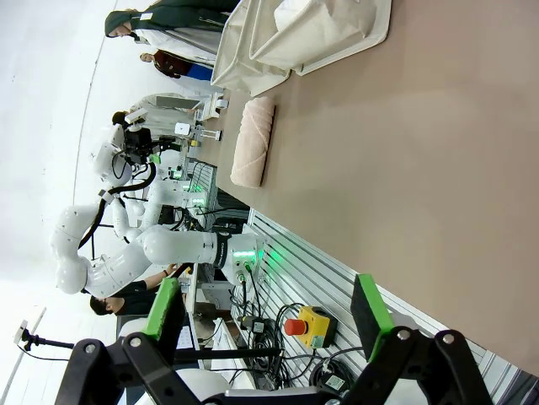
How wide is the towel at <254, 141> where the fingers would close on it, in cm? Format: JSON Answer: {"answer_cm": 7.7}
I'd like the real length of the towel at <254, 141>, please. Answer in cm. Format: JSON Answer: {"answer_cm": 21.3}
